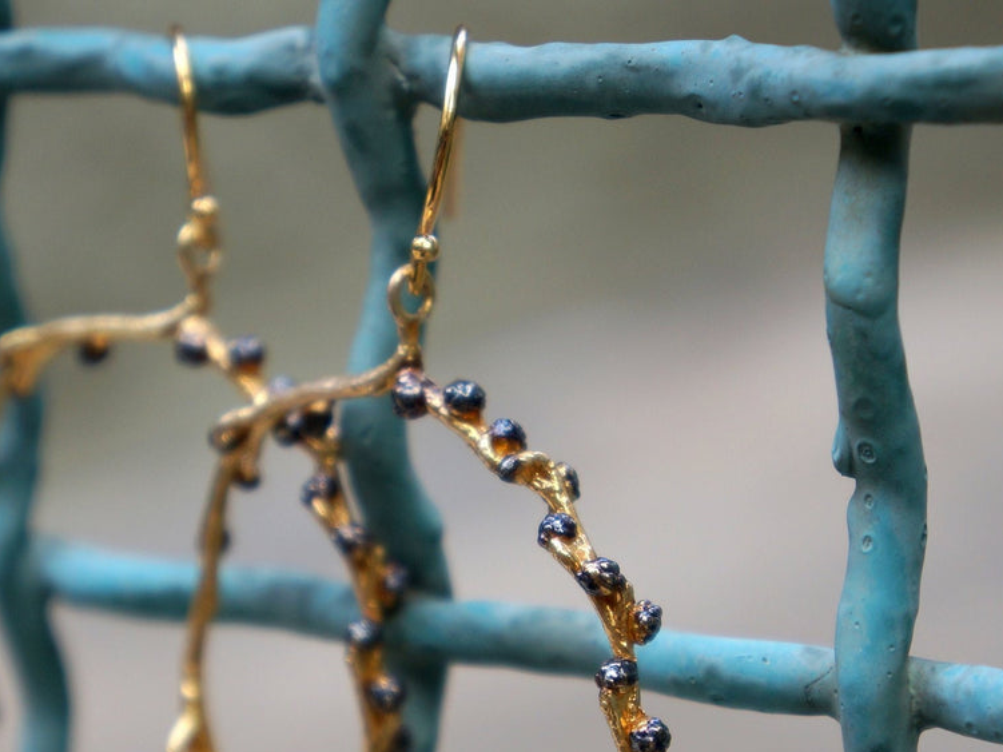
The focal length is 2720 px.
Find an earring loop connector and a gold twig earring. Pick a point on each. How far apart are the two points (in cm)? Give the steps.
Earring loop connector: at (434, 198), depth: about 15.2 cm
Gold twig earring: at (369, 663), depth: about 16.6 cm
Gap across the image: about 2.6 cm
Depth gap = 16.6 - 15.2 = 1.4 cm
Straight-line distance = sqrt(gap across the image^2 + depth gap^2) = sqrt(2.6^2 + 1.4^2) = 3.0 cm
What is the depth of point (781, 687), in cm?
14.9
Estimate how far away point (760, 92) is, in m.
0.139
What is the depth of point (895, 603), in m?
0.143
